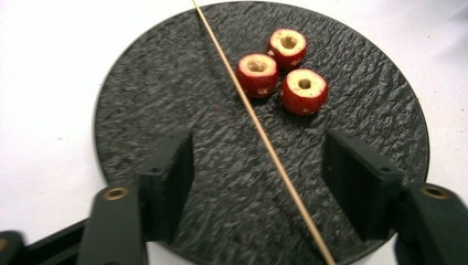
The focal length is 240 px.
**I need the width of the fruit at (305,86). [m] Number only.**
0.029

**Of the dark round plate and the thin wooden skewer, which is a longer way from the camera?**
dark round plate

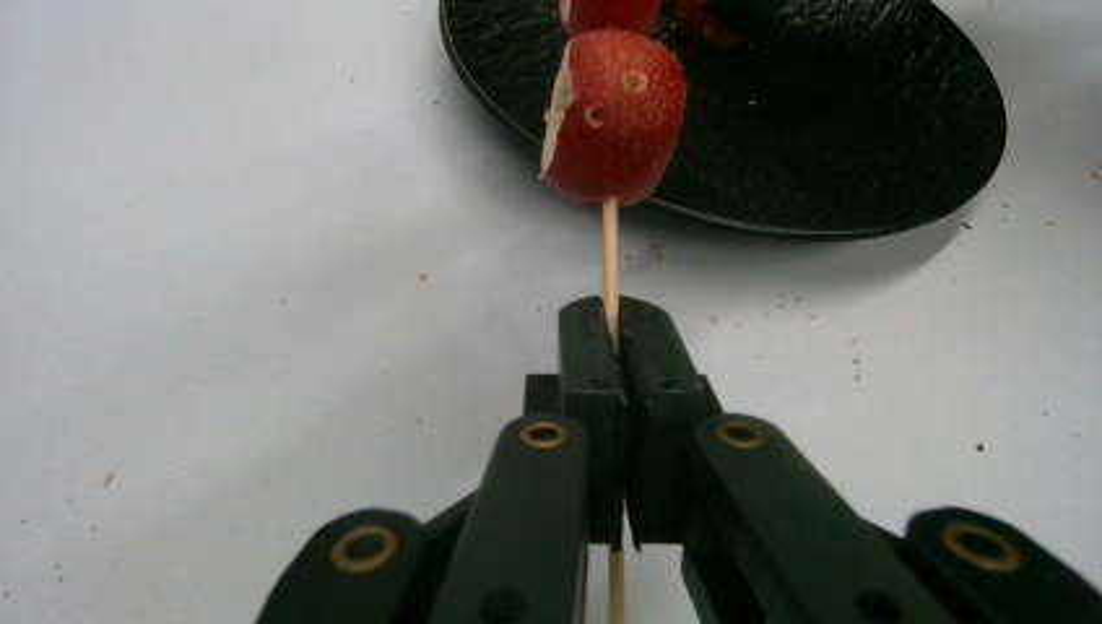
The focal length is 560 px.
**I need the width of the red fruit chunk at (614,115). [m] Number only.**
0.023

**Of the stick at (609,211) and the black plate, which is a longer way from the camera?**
black plate

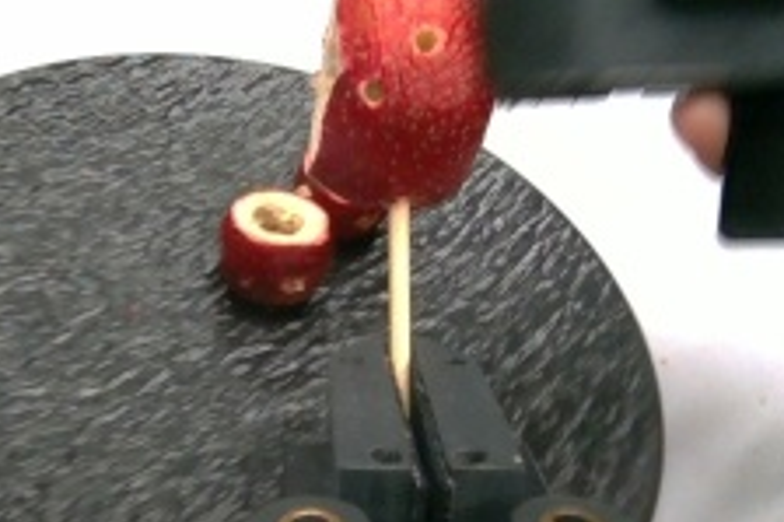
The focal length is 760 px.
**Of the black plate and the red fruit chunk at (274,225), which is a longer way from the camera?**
red fruit chunk

